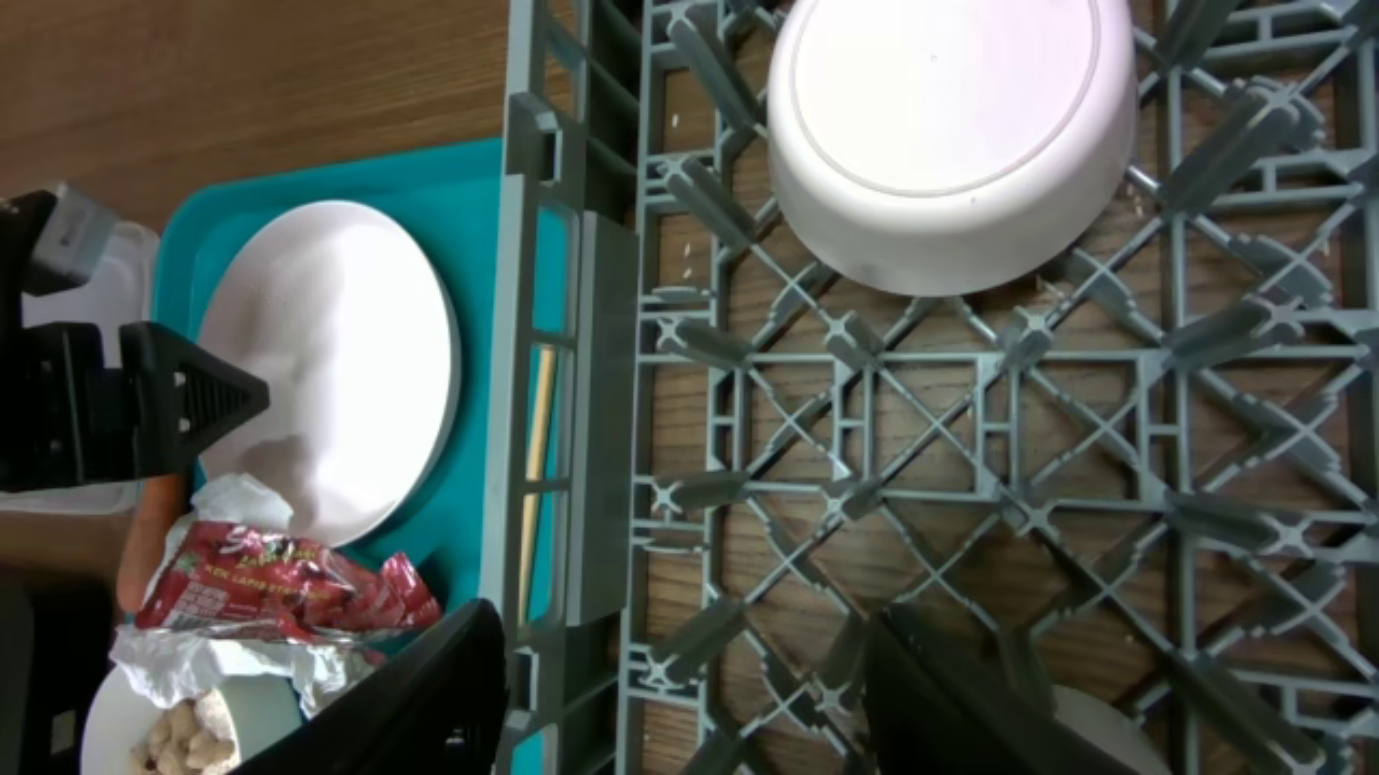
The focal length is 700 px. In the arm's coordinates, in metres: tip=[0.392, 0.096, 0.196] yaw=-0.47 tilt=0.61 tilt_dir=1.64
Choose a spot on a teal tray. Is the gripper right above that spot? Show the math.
Teal tray: pixel (434, 186)
Going straight down, the gripper lands at: (848, 516)
Offset right in the image ~ -0.218 m
Offset up in the image ~ 0.165 m
Image right, in the arm's axes = (cos(yaw), sin(yaw)) = (cos(-0.47), sin(-0.47)) = (0.892, -0.453)
Image up, in the arm's axes = (-sin(yaw), cos(yaw)) = (0.453, 0.892)
Move = offset right * image right + offset up * image up = -0.218 * (0.892, -0.453) + 0.165 * (0.453, 0.892) = (-0.120, 0.246) m
Goal = tip + move = (0.392, 0.096) + (-0.120, 0.246) = (0.272, 0.342) m
Length of the move = sqrt((-0.120)**2 + 0.246**2) = 0.274 m
Lined up (within 0.02 m)? 0.274 >= 0.02, so no
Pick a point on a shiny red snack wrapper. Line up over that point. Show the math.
Shiny red snack wrapper: pixel (255, 584)
Going straight down, the gripper lands at: (848, 516)
Offset right in the image ~ -0.280 m
Offset up in the image ~ -0.042 m
Image right, in the arm's axes = (cos(yaw), sin(yaw)) = (cos(-0.47), sin(-0.47)) = (0.892, -0.453)
Image up, in the arm's axes = (-sin(yaw), cos(yaw)) = (0.453, 0.892)
Move = offset right * image right + offset up * image up = -0.280 * (0.892, -0.453) + (-0.042) * (0.453, 0.892) = (-0.269, 0.089) m
Goal = tip + move = (0.392, 0.096) + (-0.269, 0.089) = (0.123, 0.185) m
Length of the move = sqrt((-0.269)**2 + 0.089**2) = 0.283 m
Lined up before moving (within 0.02 m)? 0.283 >= 0.02, so no
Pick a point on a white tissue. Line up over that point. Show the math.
White tissue: pixel (175, 664)
Going straight down, the gripper lands at: (848, 516)
Offset right in the image ~ -0.293 m
Offset up in the image ~ -0.074 m
Image right, in the arm's axes = (cos(yaw), sin(yaw)) = (cos(-0.47), sin(-0.47)) = (0.892, -0.453)
Image up, in the arm's axes = (-sin(yaw), cos(yaw)) = (0.453, 0.892)
Move = offset right * image right + offset up * image up = -0.293 * (0.892, -0.453) + (-0.074) * (0.453, 0.892) = (-0.295, 0.067) m
Goal = tip + move = (0.392, 0.096) + (-0.295, 0.067) = (0.097, 0.163) m
Length of the move = sqrt((-0.295)**2 + 0.067**2) = 0.303 m
Lined up before moving (within 0.02 m)? 0.303 >= 0.02, so no
